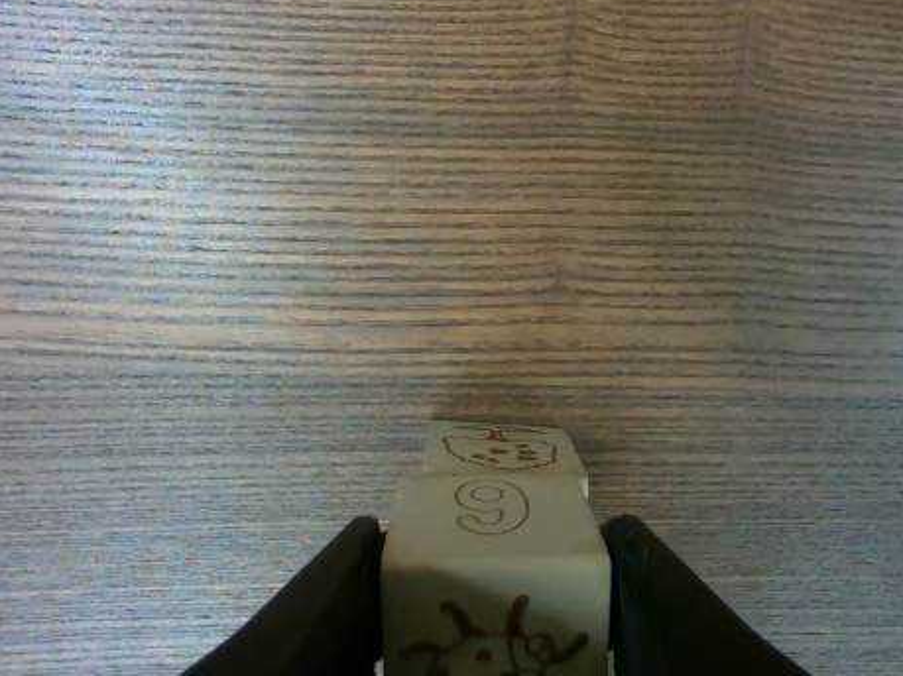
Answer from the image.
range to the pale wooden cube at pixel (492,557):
8cm
